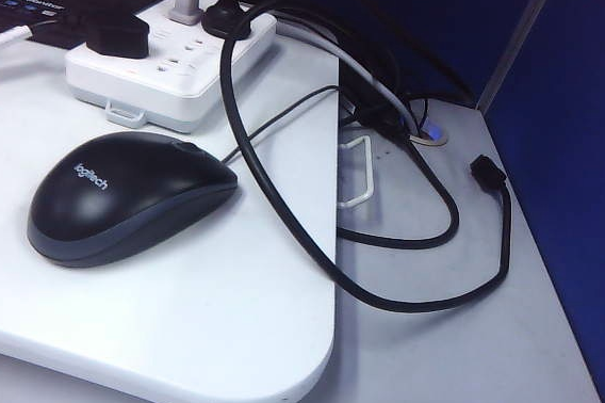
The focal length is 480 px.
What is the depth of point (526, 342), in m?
0.33
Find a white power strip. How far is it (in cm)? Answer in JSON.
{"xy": [169, 53], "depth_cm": 33.2}
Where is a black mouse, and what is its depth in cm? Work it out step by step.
Location: (127, 198)
Edge pixels: (29, 239), (205, 151)
Apparent span = sqrt((205 - 29)**2 + (239 - 151)**2) = 197 px
True span ~ 9.5 cm
Depth = focal length * true span / apparent span = 480 * 9.5 / 197 = 23.1 cm
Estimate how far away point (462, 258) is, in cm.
38.6
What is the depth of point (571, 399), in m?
0.30
